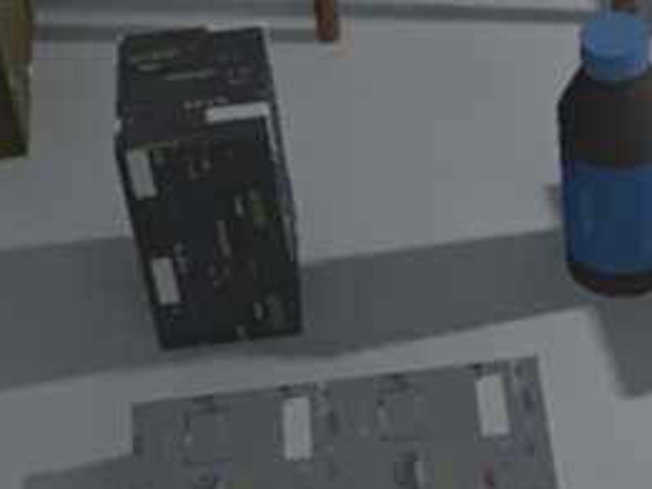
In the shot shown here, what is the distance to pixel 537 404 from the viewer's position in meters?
0.941

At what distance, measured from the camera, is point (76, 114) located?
3.817 feet

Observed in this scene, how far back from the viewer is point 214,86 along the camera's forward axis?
3.204 feet

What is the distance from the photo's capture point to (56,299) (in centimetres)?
106.4
